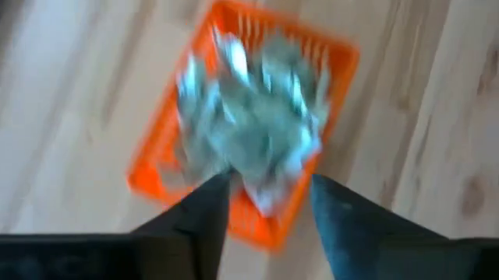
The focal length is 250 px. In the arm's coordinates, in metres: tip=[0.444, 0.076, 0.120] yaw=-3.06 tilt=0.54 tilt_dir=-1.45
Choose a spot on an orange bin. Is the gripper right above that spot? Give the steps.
Orange bin: at (238, 19)
Going straight down, the gripper lands at: (268, 188)
Error right in the image ≈ -0.021 m
Error up in the image ≈ 0.122 m
Image right, in the arm's axes = (cos(yaw), sin(yaw)) = (cos(-3.06), sin(-3.06)) = (-0.997, -0.082)
Image up, in the arm's axes = (-sin(yaw), cos(yaw)) = (0.082, -0.997)
Move = error right × image right + error up × image up = -0.021 × (-0.997, -0.082) + 0.122 × (0.082, -0.997) = (0.031, -0.120) m
Goal = tip + move = (0.444, 0.076) + (0.031, -0.120) = (0.475, -0.044) m
Distance to move = √(0.031² + (-0.120)²) = 0.124 m
Lined up (within 0.02 m)? 0.124 ≥ 0.02, so no
